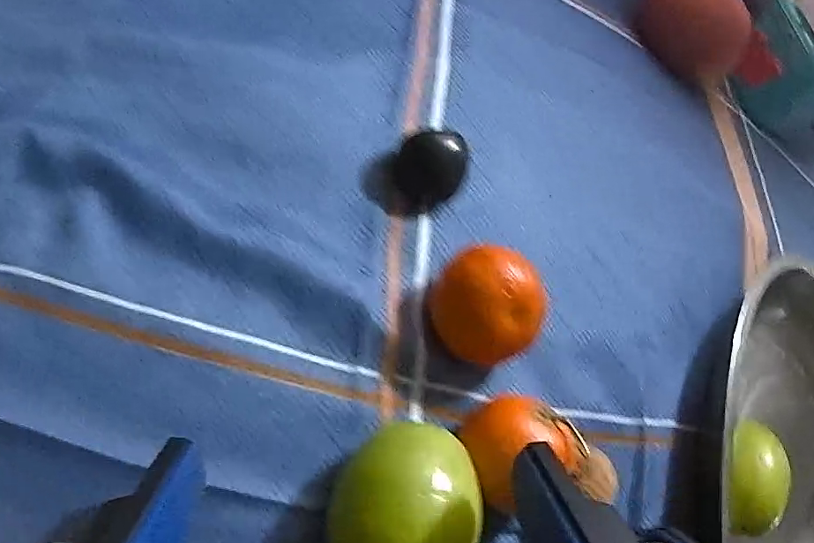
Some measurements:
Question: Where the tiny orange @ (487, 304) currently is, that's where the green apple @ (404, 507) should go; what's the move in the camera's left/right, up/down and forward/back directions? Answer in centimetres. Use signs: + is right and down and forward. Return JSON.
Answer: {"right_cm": 2.6, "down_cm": -4.8, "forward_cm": 3.0}

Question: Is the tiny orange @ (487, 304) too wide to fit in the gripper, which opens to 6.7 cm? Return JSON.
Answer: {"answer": false}

